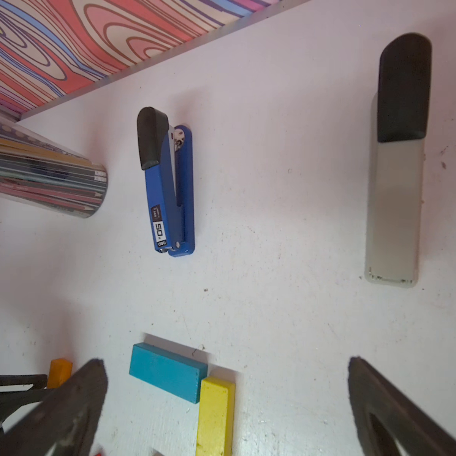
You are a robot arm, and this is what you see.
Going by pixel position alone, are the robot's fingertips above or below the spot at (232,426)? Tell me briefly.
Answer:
In the shot, the robot's fingertips are above the spot at (232,426).
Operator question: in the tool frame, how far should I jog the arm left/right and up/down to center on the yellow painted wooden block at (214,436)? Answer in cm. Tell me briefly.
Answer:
Shift 1.6 centimeters to the left and 16.1 centimeters down.
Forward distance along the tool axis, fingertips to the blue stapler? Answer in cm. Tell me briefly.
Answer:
Roughly 20.6 centimeters.
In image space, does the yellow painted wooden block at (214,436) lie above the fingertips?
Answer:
No.
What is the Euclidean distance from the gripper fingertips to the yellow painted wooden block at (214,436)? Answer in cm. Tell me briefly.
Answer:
17.2 centimeters away.
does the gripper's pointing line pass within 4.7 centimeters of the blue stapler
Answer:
no
